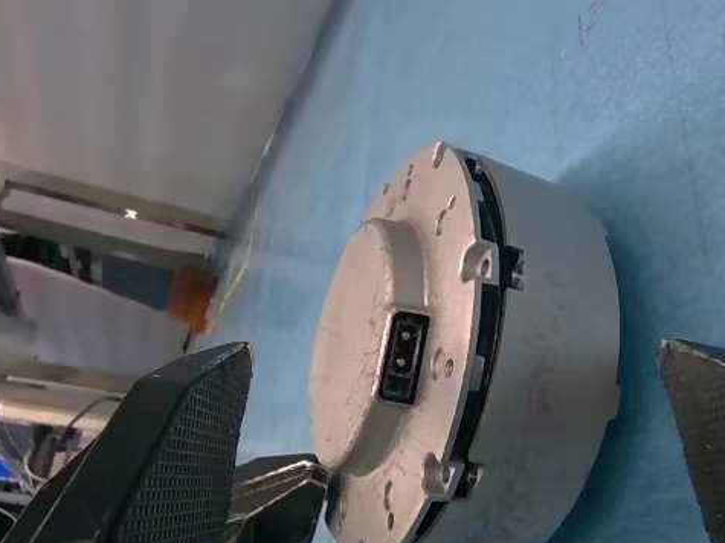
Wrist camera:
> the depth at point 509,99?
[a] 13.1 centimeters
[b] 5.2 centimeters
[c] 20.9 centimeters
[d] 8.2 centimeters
c
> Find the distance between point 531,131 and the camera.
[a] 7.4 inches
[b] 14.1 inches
a
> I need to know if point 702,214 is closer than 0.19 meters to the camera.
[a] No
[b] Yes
b
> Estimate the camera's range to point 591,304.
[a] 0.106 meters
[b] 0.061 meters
a
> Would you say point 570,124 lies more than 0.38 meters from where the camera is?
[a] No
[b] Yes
a
